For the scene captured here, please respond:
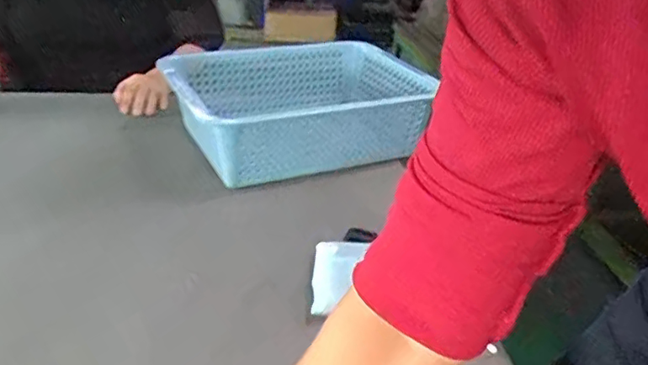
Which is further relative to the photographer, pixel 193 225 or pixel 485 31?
pixel 193 225

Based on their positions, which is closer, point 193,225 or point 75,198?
point 193,225

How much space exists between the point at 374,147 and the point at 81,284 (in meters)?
0.46

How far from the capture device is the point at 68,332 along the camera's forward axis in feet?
2.12

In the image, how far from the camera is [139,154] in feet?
3.76

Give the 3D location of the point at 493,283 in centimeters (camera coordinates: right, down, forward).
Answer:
(9.2, 5.5, 31.2)

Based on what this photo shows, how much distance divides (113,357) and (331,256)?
0.29m

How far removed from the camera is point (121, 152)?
1.12 metres

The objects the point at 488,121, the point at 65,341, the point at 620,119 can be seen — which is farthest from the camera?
the point at 65,341

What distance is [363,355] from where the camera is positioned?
0.33m

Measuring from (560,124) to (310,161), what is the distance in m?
0.61

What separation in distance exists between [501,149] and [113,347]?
1.836 feet

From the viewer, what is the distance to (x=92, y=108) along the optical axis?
1.09m

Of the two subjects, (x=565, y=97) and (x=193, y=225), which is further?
(x=193, y=225)

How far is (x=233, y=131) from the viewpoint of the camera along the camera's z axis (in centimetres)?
75.9

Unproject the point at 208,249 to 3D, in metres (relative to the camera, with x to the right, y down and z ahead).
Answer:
(-0.154, 0.089, 0.765)

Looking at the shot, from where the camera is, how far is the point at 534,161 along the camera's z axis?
0.27 meters

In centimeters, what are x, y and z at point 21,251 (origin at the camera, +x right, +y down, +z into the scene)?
(-49.2, 11.3, 93.2)

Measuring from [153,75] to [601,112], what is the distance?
40.09 inches

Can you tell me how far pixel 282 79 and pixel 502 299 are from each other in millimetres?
837

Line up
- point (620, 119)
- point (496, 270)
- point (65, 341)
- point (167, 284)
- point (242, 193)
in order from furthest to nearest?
point (242, 193), point (167, 284), point (65, 341), point (496, 270), point (620, 119)

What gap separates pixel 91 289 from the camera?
0.68 meters

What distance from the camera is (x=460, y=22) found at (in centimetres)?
24.8
